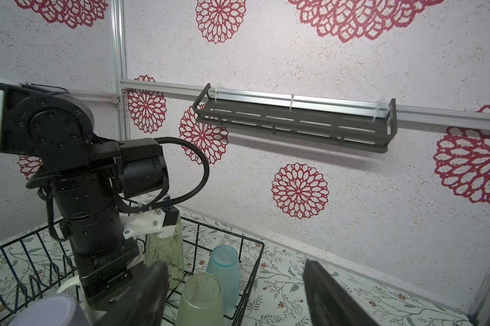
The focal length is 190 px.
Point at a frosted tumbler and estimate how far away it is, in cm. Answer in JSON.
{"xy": [199, 319], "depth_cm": 25.8}
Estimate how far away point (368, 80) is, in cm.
46.1
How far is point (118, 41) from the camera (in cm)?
73.4
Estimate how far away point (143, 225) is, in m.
0.30
